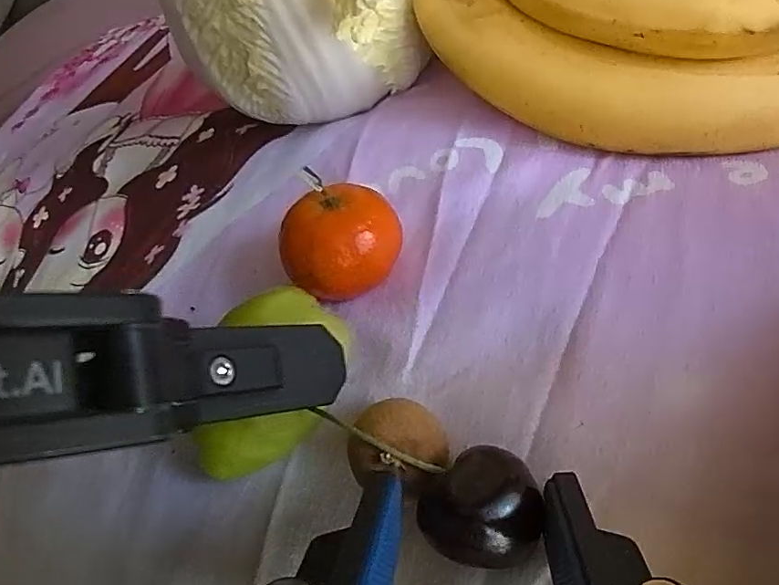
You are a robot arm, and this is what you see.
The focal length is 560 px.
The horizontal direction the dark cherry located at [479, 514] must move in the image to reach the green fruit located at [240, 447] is left.
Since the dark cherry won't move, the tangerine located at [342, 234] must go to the right in the image to meet it.
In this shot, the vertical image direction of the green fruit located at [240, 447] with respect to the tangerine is down.
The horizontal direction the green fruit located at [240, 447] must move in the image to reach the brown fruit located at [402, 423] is right.
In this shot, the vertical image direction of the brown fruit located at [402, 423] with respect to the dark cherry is up.
